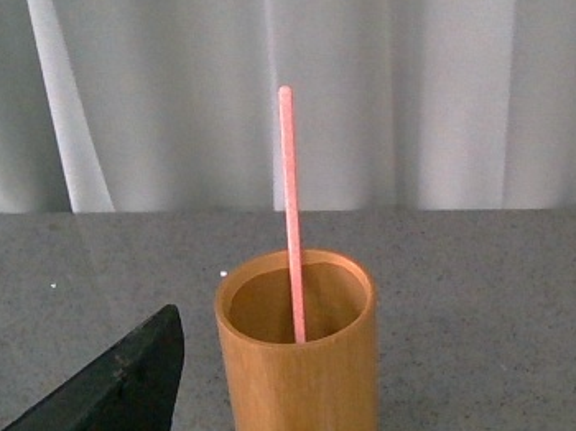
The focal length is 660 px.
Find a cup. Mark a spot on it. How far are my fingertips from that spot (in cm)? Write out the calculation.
Where the fingertips would meet: pixel (437, 325), depth ≈ 10.0 cm
Cup: pixel (303, 398), depth ≈ 32.3 cm
Ahead = object depth - fingertip depth = 32.3 - 10.0 = 22.3 cm
Right of the fingertips ≈ -4.9 cm
Down from the fingertips ≈ 8.7 cm
Distance = √(ahead² + right² + down²) = √(22.3² + (-4.9)² + 8.7²) = 24.4 cm
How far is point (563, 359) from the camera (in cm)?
47.8
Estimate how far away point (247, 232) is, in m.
0.620
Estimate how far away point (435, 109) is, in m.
0.609
